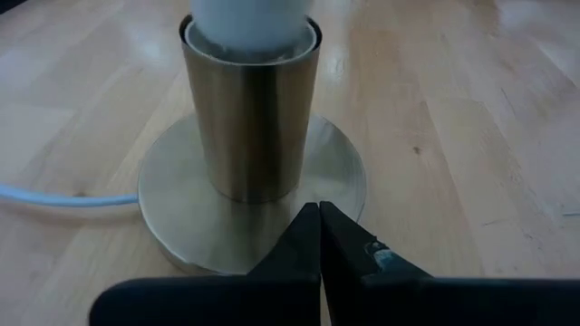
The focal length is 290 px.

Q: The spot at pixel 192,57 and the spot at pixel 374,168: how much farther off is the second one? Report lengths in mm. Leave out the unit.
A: 74
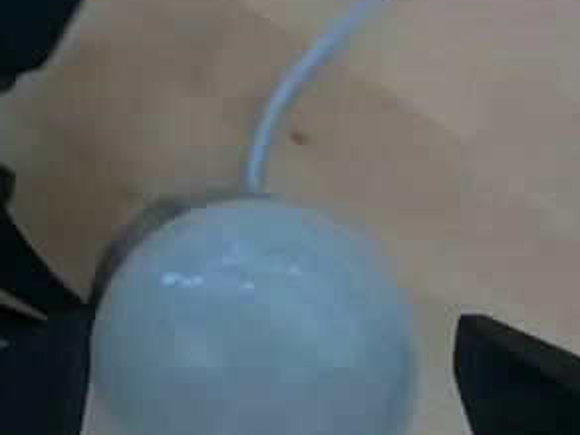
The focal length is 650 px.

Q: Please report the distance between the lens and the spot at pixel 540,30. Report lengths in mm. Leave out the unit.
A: 268
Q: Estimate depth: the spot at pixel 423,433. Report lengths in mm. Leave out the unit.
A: 247
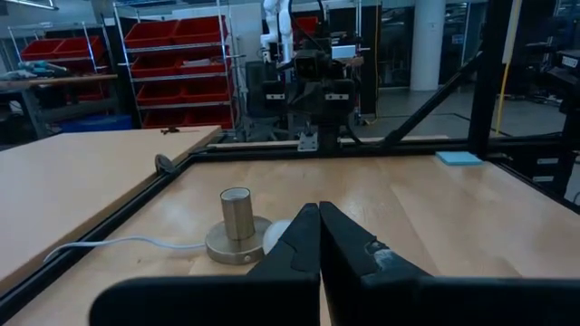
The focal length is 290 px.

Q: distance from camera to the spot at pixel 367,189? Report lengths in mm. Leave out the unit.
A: 575
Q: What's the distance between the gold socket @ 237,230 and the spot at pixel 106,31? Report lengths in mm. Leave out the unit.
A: 4741
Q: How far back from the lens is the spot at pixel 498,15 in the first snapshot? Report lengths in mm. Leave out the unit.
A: 320
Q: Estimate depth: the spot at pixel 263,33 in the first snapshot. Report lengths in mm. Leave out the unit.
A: 82
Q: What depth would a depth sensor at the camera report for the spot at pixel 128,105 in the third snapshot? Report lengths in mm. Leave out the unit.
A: 3919
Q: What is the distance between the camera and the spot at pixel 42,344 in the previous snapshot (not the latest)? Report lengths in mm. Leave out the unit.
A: 85
